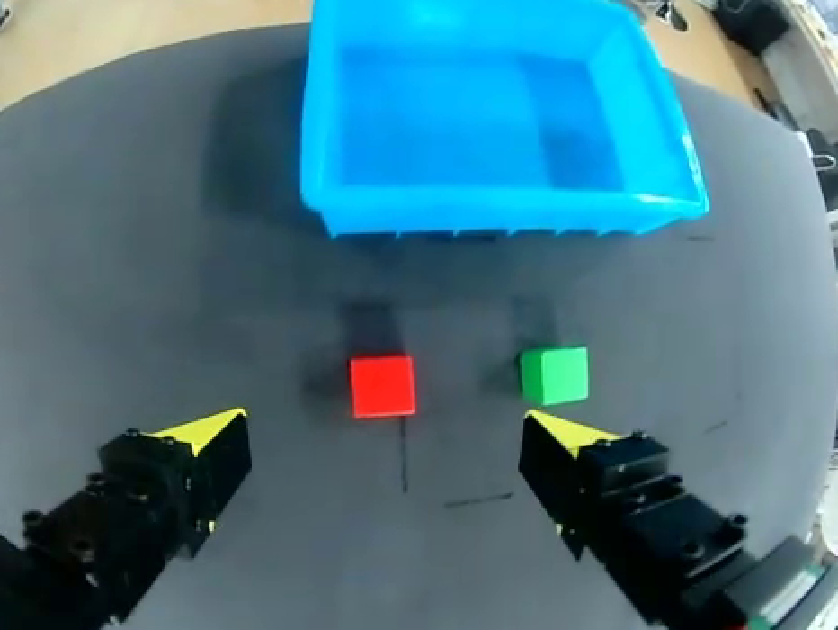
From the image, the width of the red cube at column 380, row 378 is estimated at 3.1 cm.
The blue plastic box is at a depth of 23.6 cm.
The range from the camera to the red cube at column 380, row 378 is 18.0 cm.
